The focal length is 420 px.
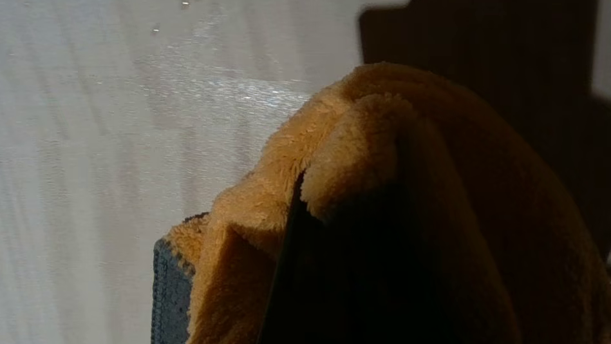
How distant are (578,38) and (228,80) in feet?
0.347

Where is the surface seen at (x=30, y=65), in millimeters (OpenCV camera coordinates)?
(-92, -36, 140)

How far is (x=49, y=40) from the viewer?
0.138 m

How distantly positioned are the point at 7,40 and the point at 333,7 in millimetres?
108

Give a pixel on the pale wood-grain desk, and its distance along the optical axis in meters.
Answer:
(22, 187), 0.151 meters

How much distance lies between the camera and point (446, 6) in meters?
0.124

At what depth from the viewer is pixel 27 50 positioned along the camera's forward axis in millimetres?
139

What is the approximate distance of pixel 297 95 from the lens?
0.134m

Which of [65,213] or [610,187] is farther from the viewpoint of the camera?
[65,213]

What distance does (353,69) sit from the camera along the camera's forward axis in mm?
131

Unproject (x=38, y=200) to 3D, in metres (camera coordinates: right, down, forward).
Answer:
(-0.098, 0.011, 0.151)

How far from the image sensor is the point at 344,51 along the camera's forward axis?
5.11 inches

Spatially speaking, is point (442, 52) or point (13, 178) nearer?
point (442, 52)

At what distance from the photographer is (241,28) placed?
0.131 m

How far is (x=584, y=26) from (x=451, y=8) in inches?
1.52

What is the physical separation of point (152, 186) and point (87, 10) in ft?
0.196

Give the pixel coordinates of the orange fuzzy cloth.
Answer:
[494,176]

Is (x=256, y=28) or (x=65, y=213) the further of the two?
(x=65, y=213)

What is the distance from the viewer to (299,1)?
0.128 meters
